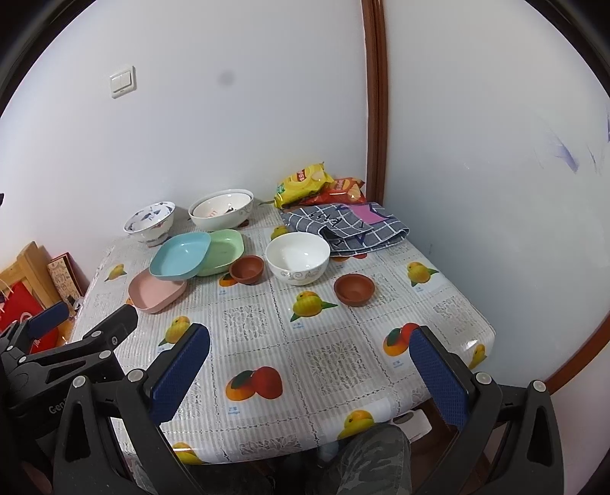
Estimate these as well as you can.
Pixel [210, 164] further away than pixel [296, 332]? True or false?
true
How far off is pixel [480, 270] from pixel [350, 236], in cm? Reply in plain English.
The straight-line distance between pixel [350, 236] and pixel [480, 270] is 34.5cm.
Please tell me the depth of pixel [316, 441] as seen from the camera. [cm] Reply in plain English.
Looking through the camera, pixel [316, 441] is about 24.0cm away.
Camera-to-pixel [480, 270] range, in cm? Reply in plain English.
Pixel [480, 270] appears at a camera distance of 46.9cm.
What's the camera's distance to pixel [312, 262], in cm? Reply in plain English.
The depth of pixel [312, 262] is 48.2cm.
